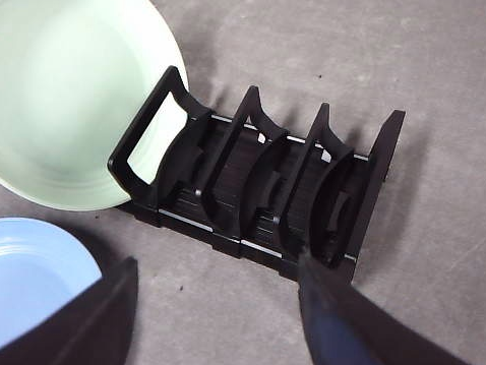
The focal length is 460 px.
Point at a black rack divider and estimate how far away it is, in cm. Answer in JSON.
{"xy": [264, 193], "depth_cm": 37.1}
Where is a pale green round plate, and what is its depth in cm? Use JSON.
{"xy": [55, 50], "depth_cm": 36.9}
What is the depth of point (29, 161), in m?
0.34
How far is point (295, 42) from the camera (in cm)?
47.4
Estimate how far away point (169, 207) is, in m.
0.38
